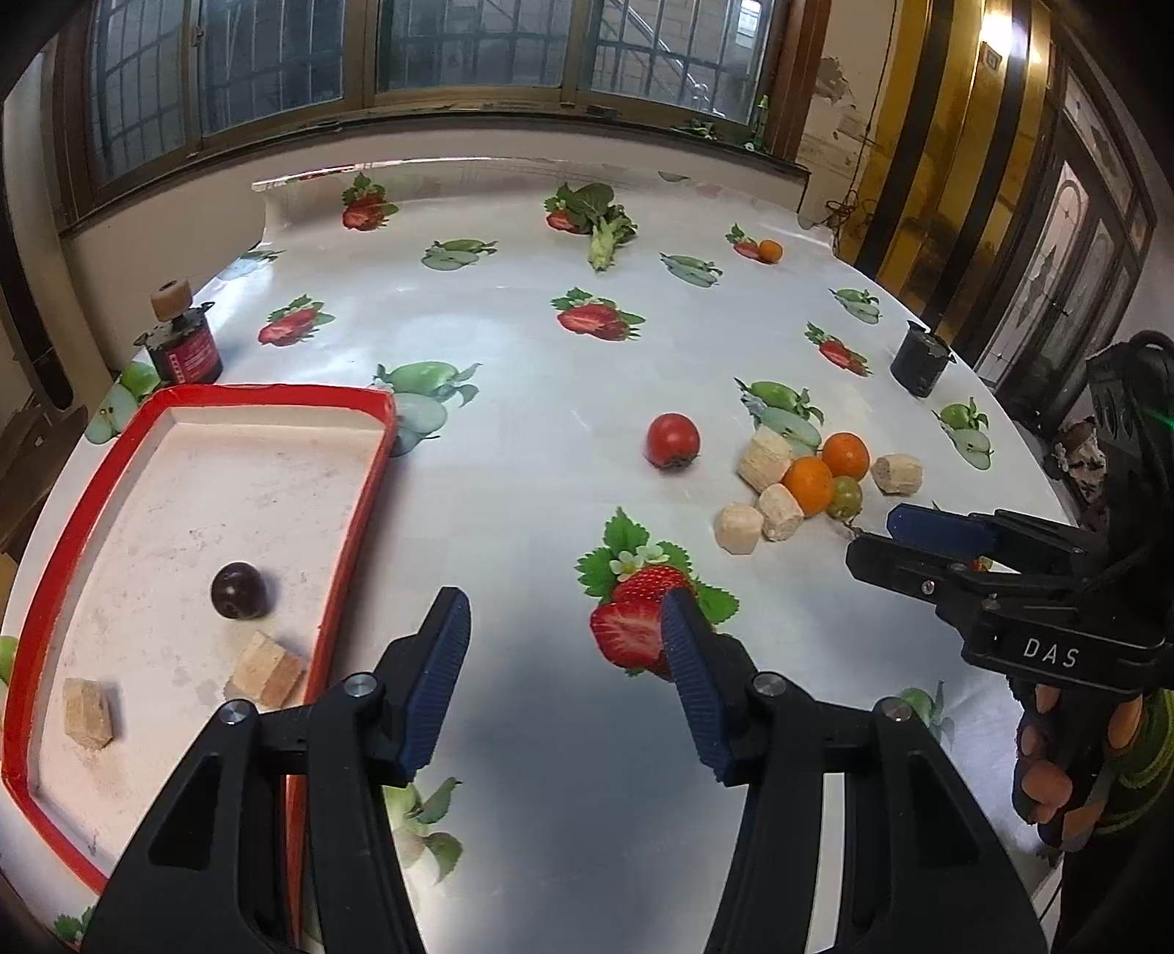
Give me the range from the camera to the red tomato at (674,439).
24.3 cm or so.
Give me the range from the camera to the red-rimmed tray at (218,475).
21.6 cm or so.
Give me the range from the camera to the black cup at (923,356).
34.7 cm or so.
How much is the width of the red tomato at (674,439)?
3.1 cm or so.
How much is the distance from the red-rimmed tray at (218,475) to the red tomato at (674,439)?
Approximately 27.3 cm.
